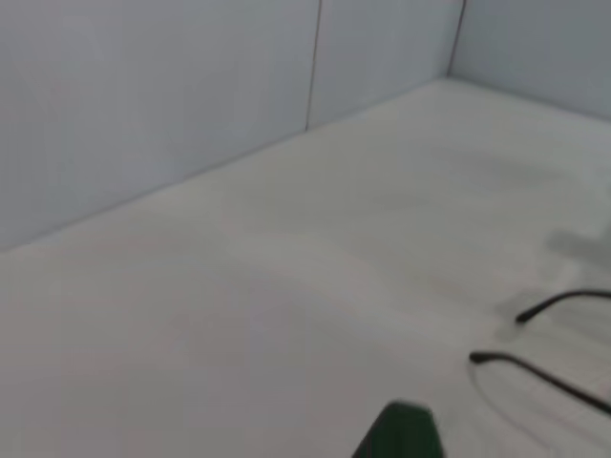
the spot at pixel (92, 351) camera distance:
14 inches.
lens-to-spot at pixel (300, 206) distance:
21 inches.
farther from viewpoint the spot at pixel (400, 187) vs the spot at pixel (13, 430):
The spot at pixel (400, 187).
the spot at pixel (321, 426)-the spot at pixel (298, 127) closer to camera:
The spot at pixel (321, 426).
